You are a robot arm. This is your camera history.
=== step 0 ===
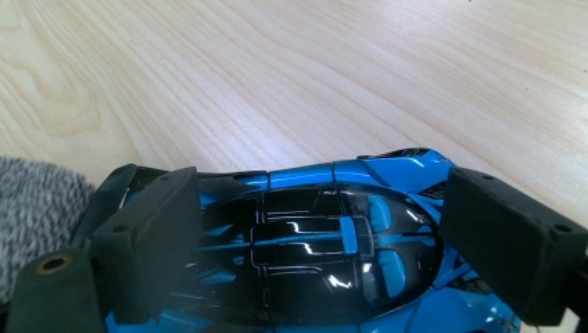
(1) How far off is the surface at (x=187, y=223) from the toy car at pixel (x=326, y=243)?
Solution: about 4.0 cm
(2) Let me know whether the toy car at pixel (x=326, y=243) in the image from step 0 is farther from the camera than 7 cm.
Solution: yes
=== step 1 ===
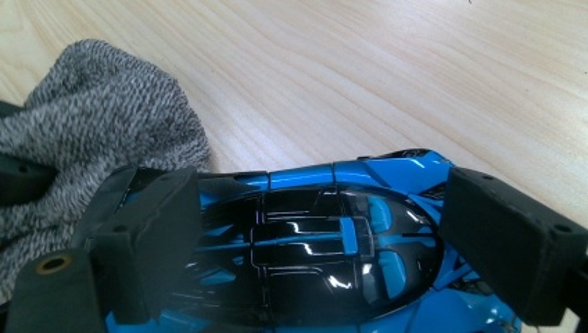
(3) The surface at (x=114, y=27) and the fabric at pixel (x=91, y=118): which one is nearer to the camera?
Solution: the fabric at pixel (x=91, y=118)
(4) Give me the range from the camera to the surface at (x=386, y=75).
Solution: about 16.3 cm
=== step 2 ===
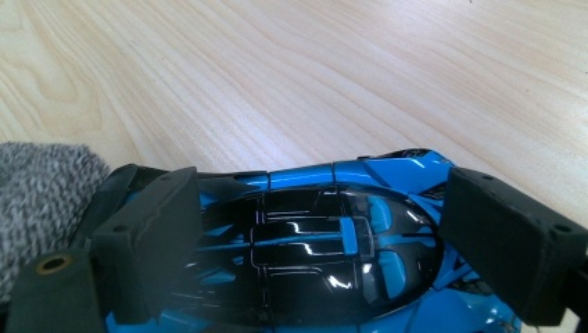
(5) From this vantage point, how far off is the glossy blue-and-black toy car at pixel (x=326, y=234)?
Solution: about 9.0 cm
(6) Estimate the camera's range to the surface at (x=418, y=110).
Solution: about 15.1 cm
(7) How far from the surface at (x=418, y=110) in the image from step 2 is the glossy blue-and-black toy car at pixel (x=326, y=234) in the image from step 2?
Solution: about 9.4 cm
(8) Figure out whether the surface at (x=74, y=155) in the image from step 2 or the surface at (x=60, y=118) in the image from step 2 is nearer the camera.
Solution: the surface at (x=74, y=155) in the image from step 2
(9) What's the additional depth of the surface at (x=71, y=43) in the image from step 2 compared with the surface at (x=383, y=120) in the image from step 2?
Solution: about 4.8 cm
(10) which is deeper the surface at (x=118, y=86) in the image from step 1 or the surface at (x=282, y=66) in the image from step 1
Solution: the surface at (x=282, y=66) in the image from step 1
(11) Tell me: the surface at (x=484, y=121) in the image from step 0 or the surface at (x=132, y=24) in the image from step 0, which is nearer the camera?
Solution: the surface at (x=484, y=121) in the image from step 0
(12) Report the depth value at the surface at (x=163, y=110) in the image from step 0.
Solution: about 16.4 cm
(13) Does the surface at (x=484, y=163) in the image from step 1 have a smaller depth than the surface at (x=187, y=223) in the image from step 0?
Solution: no
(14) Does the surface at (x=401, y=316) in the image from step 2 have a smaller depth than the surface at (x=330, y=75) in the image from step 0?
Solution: yes
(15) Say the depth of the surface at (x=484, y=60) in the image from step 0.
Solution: about 16.2 cm
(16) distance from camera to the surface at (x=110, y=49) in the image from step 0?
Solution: about 19.2 cm
